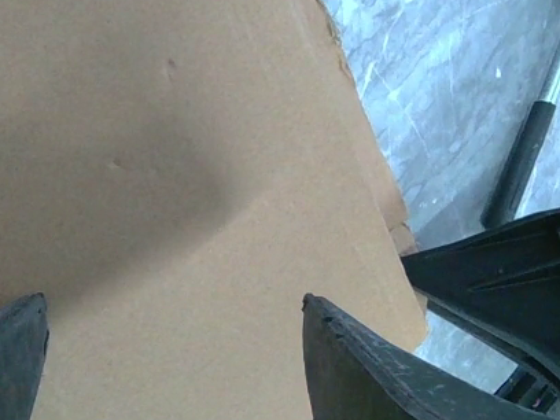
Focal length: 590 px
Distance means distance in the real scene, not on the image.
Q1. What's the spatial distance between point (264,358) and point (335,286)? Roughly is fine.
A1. ~36 millimetres

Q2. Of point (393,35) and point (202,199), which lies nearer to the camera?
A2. Closer: point (202,199)

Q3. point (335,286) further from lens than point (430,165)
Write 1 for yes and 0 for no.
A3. 0

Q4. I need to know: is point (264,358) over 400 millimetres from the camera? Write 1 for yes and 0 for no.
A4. 0

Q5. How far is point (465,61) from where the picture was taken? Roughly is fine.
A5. It's about 329 millimetres away.

